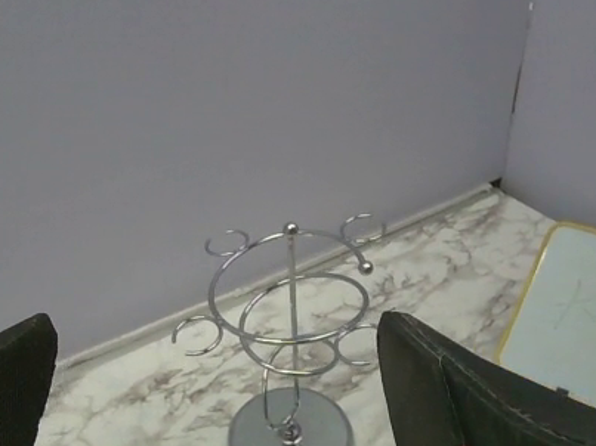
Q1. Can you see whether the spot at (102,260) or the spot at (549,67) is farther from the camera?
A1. spot at (549,67)

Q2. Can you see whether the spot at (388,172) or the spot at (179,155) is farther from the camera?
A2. spot at (388,172)

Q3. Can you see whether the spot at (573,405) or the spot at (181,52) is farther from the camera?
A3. spot at (181,52)

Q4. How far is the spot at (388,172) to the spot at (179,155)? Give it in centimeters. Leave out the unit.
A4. 37.7

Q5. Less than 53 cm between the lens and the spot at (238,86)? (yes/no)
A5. no

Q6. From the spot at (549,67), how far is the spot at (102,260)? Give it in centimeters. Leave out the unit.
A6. 76.5

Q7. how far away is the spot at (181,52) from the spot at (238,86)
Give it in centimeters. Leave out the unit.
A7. 9.3

